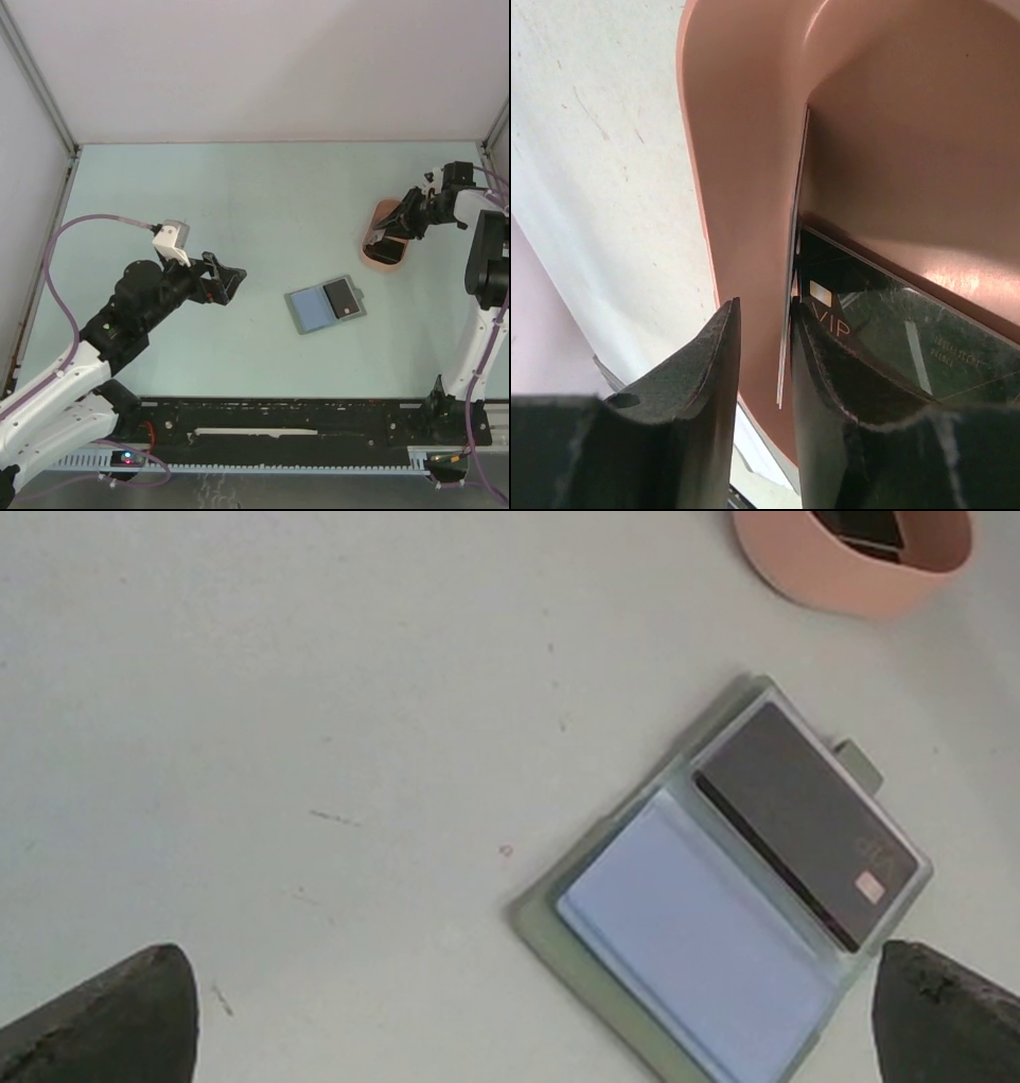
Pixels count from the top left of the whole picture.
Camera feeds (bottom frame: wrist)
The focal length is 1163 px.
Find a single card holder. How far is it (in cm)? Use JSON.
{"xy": [641, 1019], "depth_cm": 37.0}
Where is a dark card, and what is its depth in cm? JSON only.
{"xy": [808, 831], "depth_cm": 42.3}
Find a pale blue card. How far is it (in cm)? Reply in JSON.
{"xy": [710, 949], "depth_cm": 38.8}
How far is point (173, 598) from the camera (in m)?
0.364
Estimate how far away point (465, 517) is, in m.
0.430
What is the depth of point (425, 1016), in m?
0.345
